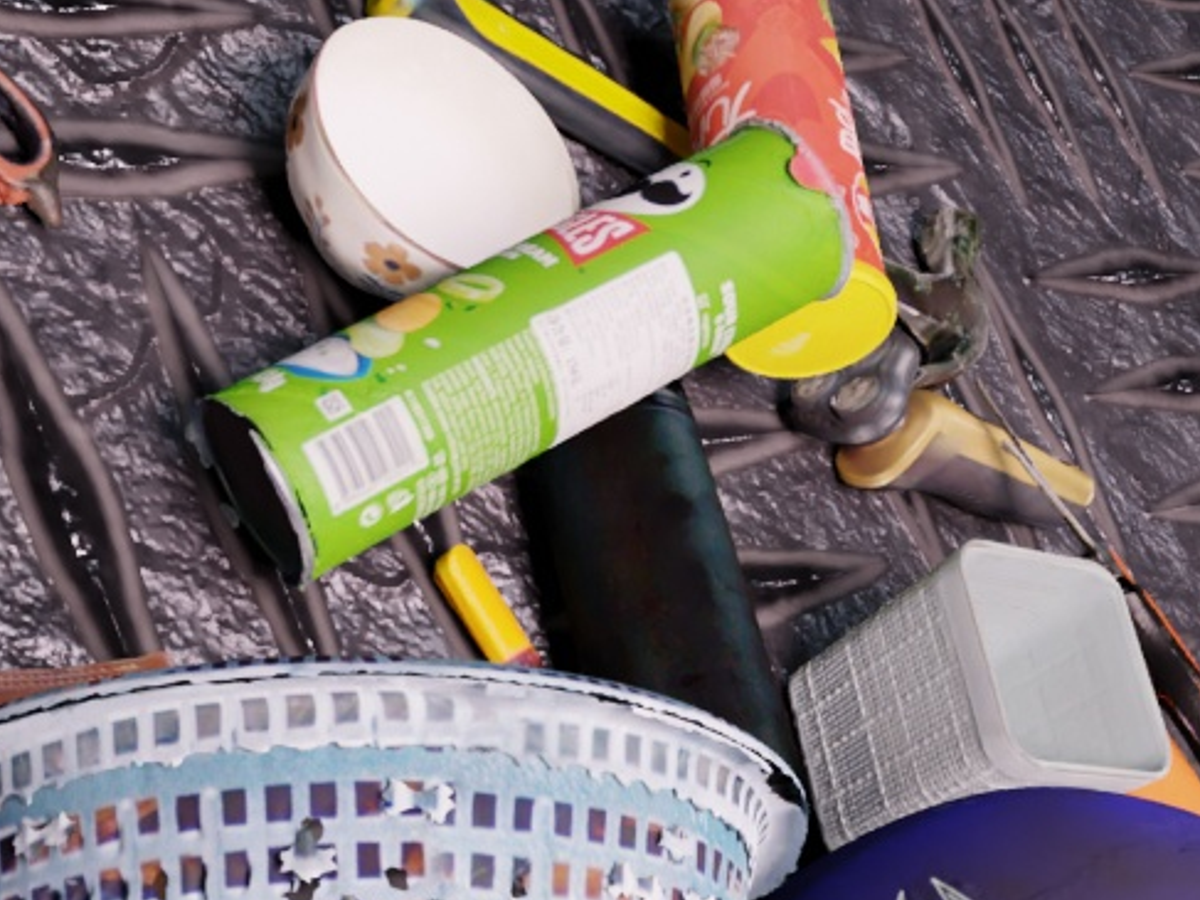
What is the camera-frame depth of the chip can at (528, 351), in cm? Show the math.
Opposite edges: (234, 510), (830, 195)
True size parallel to the image plane ≈ 23.0 cm
Apparent size = √((830 - 234)² + (510 - 195)²) = 674 px
Focal length ≈ 2260 px
Distance = focal length × true size / apparent size = 2260 × 23.0 / 674 = 77.1 cm
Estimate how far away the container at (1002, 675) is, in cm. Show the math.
Opposite edges: (792, 714), (1141, 646)
True size parallel to the image plane ≈ 13.5 cm
Apparent size = √((1141 - 792)² + (714 - 646)²) = 356 px
Distance = focal length × true size / apparent size = 2260 × 13.5 / 356 = 85.7 cm
